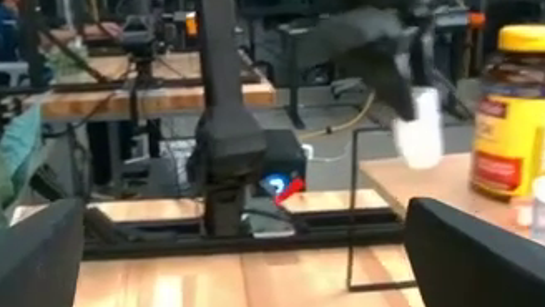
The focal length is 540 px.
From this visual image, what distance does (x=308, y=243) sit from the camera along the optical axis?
703mm

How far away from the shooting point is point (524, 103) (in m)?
0.45

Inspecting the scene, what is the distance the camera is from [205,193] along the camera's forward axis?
672 mm

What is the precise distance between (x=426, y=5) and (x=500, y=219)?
17.1 centimetres

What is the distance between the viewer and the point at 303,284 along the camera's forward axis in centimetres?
62.4

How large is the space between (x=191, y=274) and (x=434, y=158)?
0.31m

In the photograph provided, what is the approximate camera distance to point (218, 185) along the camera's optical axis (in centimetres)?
66.7

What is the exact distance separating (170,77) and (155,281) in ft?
4.32

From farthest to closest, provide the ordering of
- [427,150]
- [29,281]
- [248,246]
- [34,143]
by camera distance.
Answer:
[248,246], [34,143], [427,150], [29,281]

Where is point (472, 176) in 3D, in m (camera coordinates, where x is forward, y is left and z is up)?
(0.488, -0.168, -0.019)

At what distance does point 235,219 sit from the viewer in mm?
686

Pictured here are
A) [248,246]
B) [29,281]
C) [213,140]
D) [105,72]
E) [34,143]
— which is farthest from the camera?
[105,72]

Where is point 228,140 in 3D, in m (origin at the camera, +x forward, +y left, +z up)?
(0.630, 0.053, 0.016)

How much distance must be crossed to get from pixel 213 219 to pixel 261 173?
0.09 meters

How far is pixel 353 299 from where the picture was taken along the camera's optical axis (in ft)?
1.96

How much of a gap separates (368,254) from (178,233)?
241mm

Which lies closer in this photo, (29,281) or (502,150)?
(29,281)

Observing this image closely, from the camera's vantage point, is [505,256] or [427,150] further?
[427,150]

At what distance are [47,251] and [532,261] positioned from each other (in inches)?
2.86

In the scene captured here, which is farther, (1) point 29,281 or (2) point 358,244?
(2) point 358,244

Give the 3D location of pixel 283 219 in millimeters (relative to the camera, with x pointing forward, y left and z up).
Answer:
(723, -11, -87)

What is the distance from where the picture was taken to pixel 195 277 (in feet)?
2.07

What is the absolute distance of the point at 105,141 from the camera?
8.032ft
